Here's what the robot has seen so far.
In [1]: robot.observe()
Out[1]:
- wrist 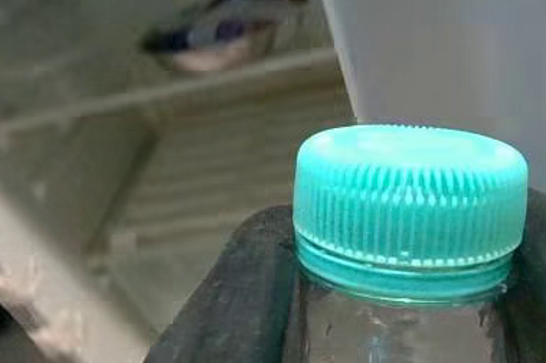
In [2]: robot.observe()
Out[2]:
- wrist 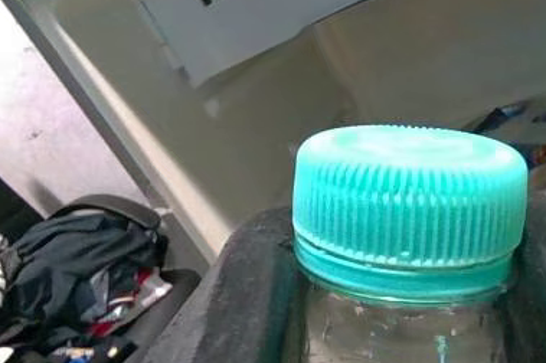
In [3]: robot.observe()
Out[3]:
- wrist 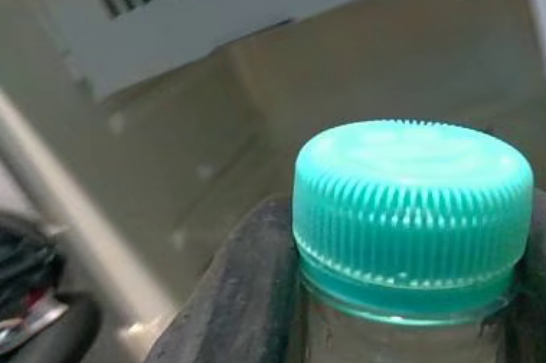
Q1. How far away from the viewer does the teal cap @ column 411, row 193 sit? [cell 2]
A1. 6.7 centimetres

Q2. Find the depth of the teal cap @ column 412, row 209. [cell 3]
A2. 6.4 centimetres

